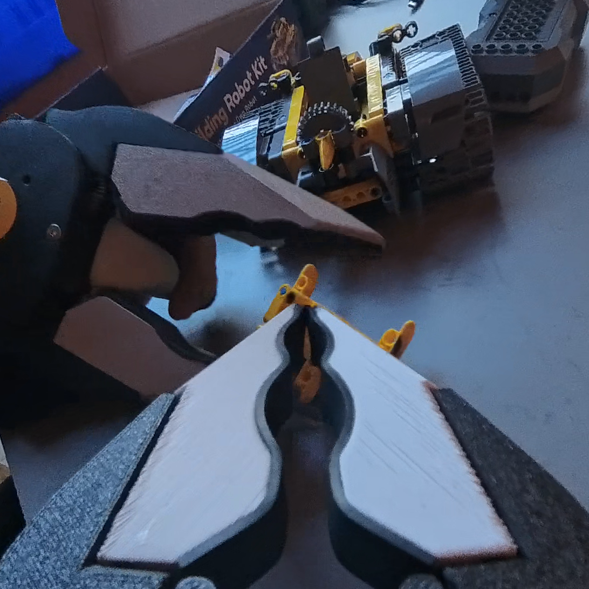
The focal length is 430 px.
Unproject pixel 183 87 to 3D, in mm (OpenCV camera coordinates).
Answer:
(-141, -259, 610)

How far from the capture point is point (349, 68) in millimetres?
272

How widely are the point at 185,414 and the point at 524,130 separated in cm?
27.4

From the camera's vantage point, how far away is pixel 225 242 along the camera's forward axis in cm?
33.3

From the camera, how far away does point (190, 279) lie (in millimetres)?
211

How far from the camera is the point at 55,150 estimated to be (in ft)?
0.561

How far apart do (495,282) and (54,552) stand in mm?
201

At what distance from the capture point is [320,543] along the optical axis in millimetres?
156

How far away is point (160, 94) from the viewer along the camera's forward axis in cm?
63.6

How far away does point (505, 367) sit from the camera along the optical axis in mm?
175

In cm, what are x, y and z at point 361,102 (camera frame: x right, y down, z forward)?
(4.0, -11.0, 27.4)

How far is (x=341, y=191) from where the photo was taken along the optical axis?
243mm

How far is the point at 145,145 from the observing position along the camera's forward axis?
16.8 centimetres

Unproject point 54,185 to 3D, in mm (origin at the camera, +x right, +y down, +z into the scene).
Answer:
(-87, -38, 169)
